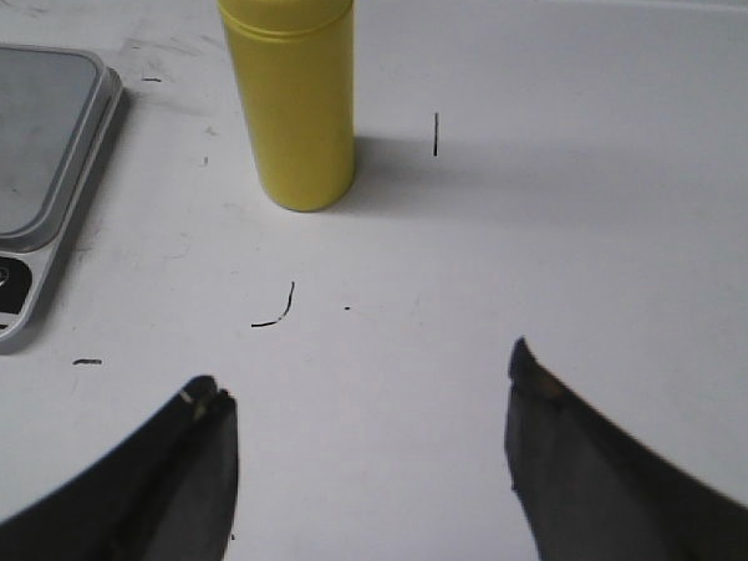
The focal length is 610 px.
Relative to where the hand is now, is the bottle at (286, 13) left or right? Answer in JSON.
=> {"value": "left"}
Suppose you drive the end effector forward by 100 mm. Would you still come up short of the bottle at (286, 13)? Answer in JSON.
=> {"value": true}
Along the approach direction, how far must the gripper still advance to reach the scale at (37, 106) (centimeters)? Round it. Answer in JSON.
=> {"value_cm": 29}
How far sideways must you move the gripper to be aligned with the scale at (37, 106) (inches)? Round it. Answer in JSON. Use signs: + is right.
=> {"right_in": -8}
